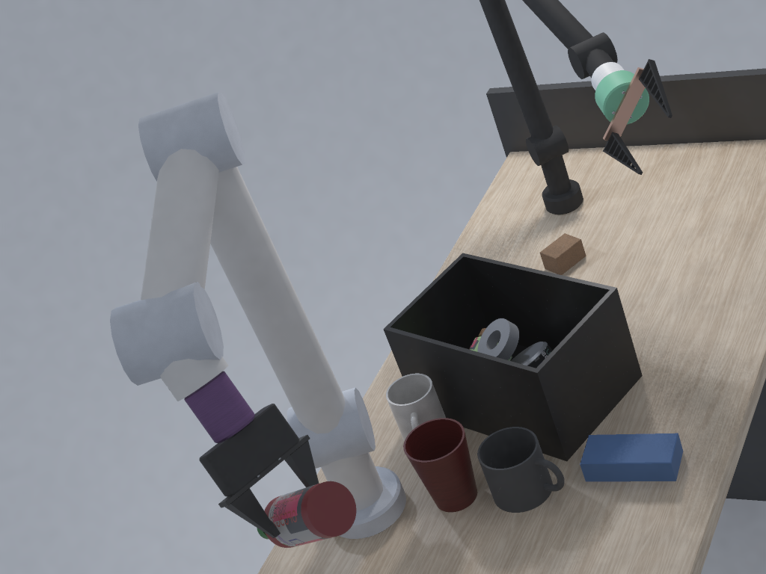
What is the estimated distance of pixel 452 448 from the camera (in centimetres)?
219.8

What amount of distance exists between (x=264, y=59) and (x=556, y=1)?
3.768m

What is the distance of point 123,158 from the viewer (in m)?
5.717

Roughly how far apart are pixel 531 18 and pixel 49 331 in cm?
210.1

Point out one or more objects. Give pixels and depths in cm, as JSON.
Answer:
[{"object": "block", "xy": [632, 457], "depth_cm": 210.1}, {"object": "bottle", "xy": [311, 514], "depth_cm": 167.0}]

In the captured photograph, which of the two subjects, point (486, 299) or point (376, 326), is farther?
point (376, 326)

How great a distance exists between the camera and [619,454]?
2.115 metres

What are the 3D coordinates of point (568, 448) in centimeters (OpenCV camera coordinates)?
(26.9, 23.3, 218.9)

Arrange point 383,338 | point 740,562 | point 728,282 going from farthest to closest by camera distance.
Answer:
point 383,338, point 740,562, point 728,282

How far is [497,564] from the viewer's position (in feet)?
6.789

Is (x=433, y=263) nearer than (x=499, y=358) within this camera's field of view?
No

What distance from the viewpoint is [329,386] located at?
2.075 m

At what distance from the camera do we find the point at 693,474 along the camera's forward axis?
2090 millimetres

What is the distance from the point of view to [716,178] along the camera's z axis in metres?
2.658

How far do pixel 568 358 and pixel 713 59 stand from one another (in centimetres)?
299.6

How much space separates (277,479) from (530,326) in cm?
162.6

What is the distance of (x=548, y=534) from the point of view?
2086 millimetres

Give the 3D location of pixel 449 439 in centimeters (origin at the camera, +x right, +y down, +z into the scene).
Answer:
(9.7, 22.0, 219.0)
